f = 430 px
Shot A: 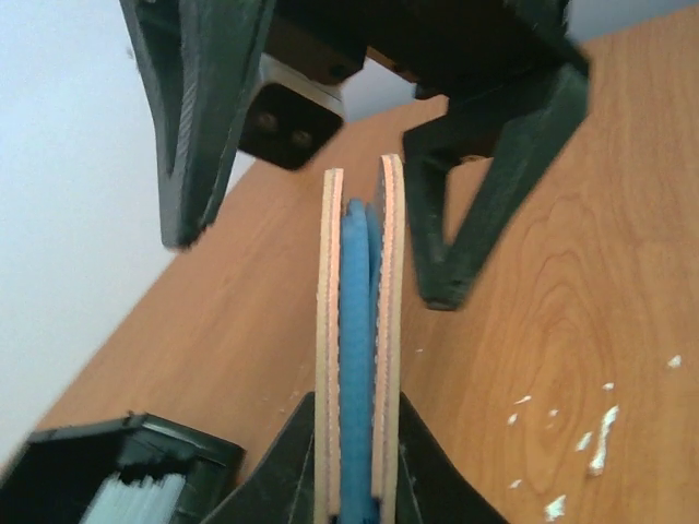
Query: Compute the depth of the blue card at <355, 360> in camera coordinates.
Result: Approx. 2.7 inches.
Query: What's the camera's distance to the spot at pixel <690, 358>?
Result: Approx. 8.1 inches.
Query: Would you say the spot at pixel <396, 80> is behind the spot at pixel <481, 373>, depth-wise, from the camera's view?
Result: Yes.
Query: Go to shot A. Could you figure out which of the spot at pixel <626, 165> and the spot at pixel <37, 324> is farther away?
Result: The spot at pixel <37, 324>.
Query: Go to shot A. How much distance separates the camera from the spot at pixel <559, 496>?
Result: Approx. 7.6 inches.
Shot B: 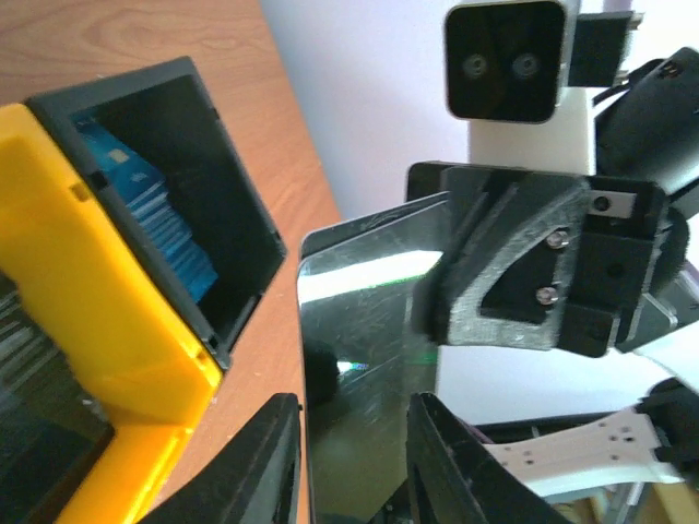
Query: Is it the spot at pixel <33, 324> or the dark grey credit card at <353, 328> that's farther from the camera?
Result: The spot at pixel <33, 324>.
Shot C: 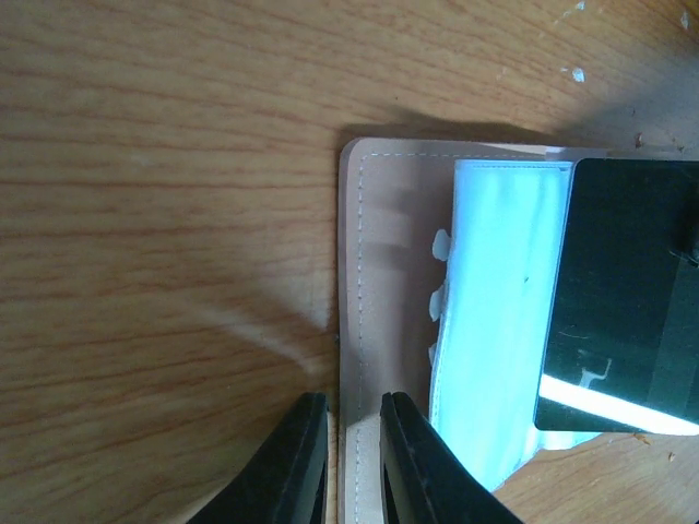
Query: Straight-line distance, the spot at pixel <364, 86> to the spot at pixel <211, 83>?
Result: Approx. 1.2 inches.
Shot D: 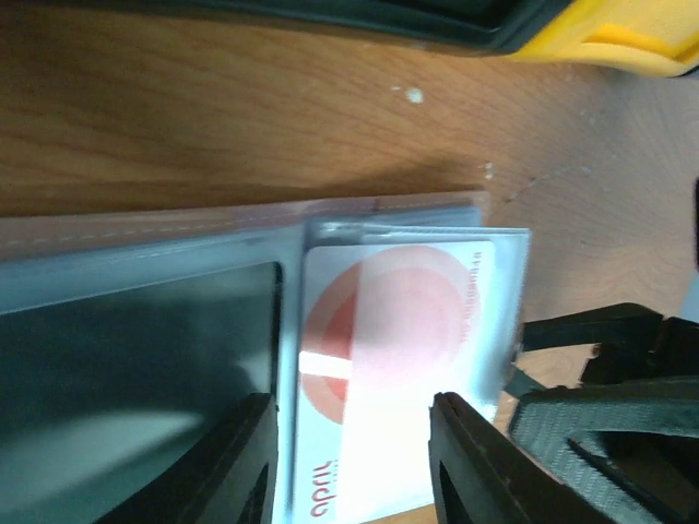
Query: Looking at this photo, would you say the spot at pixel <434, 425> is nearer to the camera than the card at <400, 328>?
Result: Yes.
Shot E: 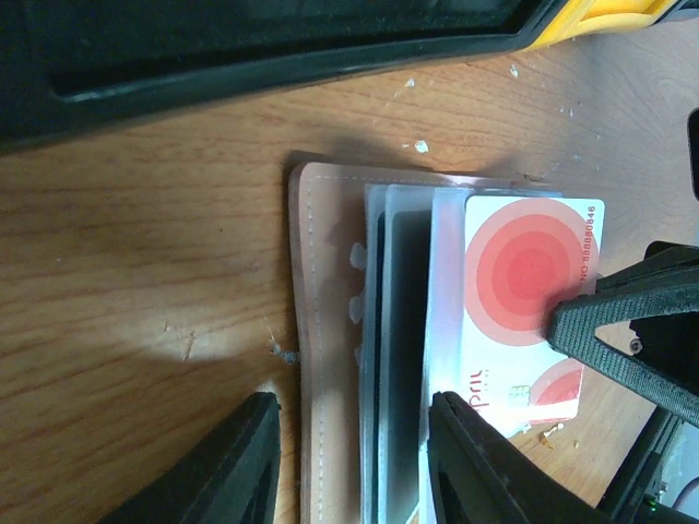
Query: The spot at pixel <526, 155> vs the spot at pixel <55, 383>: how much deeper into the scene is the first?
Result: Approx. 4.4 inches.
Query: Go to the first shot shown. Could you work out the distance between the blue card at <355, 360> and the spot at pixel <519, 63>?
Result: Approx. 4.1 inches.
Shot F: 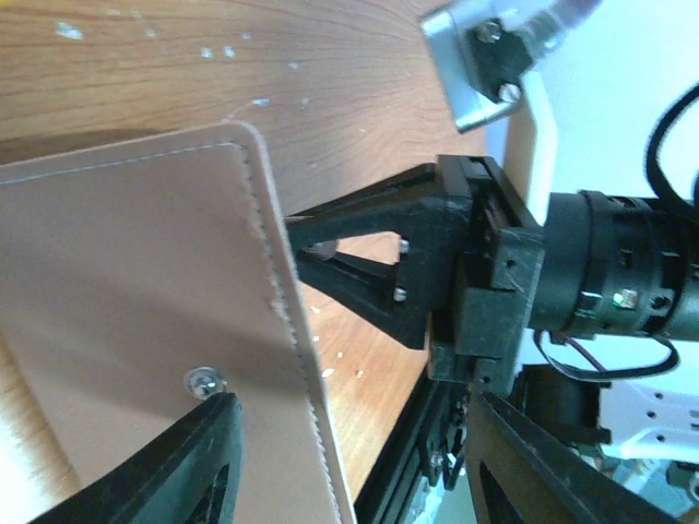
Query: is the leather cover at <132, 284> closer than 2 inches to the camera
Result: No.
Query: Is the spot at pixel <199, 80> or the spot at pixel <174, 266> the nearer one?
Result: The spot at pixel <174, 266>.
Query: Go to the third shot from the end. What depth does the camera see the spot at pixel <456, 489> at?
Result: Approx. 3.1 inches.
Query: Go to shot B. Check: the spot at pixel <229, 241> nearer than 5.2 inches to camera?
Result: No.
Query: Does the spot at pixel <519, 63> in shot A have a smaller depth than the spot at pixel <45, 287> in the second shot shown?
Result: Yes.
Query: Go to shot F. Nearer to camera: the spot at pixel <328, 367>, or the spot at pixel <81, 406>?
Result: The spot at pixel <81, 406>.
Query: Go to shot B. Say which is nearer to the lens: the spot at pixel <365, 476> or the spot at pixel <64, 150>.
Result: The spot at pixel <365, 476>.
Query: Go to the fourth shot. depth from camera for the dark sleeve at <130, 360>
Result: Approx. 3.2 inches.
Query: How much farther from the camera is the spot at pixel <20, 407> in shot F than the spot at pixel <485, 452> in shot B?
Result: 1.9 inches.
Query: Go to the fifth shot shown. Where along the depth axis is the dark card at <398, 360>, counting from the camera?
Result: Approx. 4.2 inches.
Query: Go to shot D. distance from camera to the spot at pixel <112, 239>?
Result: Approx. 3.0 inches.
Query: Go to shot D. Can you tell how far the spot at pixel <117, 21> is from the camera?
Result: Approx. 2.6 inches.
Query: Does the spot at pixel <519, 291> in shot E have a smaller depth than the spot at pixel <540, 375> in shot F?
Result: Yes.
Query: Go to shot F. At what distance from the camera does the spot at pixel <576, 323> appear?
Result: Approx. 6.1 inches.
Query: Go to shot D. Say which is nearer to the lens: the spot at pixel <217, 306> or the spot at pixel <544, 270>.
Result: The spot at pixel <217, 306>.
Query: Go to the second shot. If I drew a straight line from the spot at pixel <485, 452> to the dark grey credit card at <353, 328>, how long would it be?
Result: Approx. 1.4 inches.
